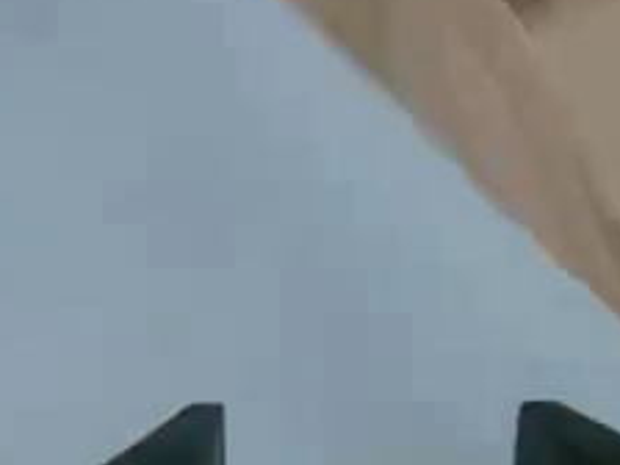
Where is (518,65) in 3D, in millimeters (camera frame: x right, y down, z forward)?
(45, -36, 196)

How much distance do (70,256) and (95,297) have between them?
0.011 m

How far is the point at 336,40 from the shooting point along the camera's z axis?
0.199 metres

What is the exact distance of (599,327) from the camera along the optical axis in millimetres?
178

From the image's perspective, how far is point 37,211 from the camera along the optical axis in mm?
188

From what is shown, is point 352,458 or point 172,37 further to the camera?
point 172,37

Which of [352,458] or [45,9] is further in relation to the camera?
[45,9]

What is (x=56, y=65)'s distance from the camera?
0.199 meters

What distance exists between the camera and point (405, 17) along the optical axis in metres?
0.200

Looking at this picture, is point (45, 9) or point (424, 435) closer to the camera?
point (424, 435)

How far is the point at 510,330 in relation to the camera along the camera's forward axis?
0.178 m

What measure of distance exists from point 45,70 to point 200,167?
4.2cm

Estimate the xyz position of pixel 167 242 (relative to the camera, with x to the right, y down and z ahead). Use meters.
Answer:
(-0.030, 0.002, 0.185)

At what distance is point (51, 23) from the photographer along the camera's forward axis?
20.2 centimetres

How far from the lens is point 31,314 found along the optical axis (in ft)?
0.595

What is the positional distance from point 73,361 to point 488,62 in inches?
4.24

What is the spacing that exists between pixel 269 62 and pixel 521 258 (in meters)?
0.068

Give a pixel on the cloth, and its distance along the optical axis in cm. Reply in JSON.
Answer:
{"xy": [222, 308], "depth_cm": 18.0}
